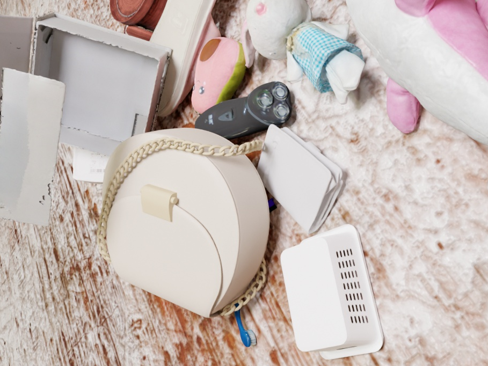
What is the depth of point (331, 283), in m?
0.48
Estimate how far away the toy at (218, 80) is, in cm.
65.6
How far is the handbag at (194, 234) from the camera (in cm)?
59.2
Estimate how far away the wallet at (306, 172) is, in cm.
56.2
